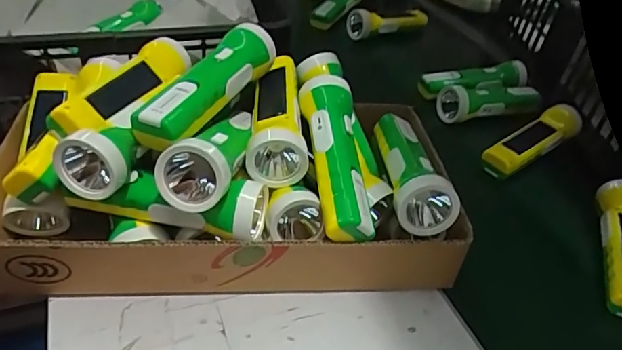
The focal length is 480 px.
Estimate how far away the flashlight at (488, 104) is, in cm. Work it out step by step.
Edges: (435, 107), (539, 93)
Physical span ≈ 15.0 cm
Span in the image = √((539 - 435)² + (107 - 93)²) = 105 px
Distance = focal length × physical span / span in the image = 480 × 15.0 / 105 = 68.6 cm
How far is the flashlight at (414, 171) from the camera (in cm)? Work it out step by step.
Edges: (382, 116), (440, 233)
Physical span ≈ 12.7 cm
Span in the image = √((440 - 382)² + (233 - 116)²) = 131 px
Distance = focal length × physical span / span in the image = 480 × 12.7 / 131 = 46.5 cm
